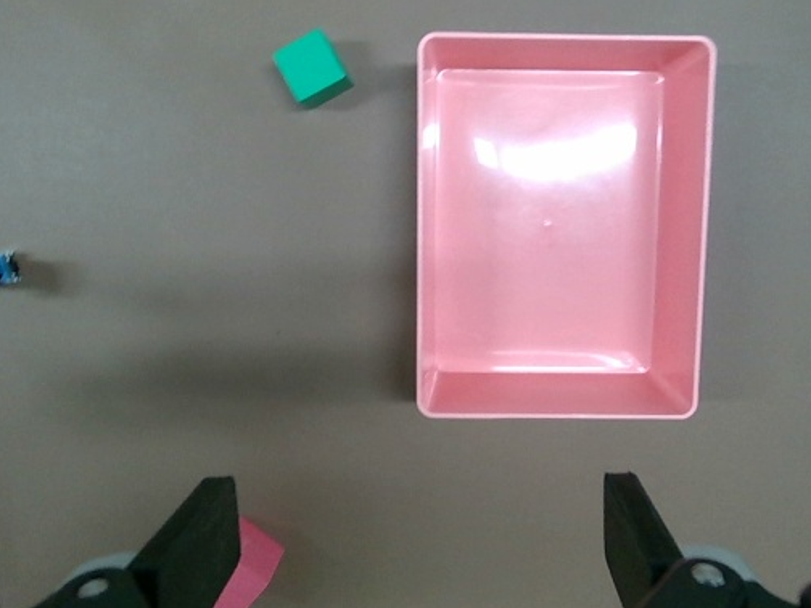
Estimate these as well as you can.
> How far do I shift left or right to line up with the pink tray @ (700,222)? In meters, please. Roughly is fine.
Right: 0.22 metres
> Which vertical way does the arm shift, in its camera's picture, to aim straight at the pink tray @ (700,222)?
Up
> How far must you still advance to be level with the pink tray @ (700,222)? In meters, please. Roughly is fine.
Around 0.37 metres
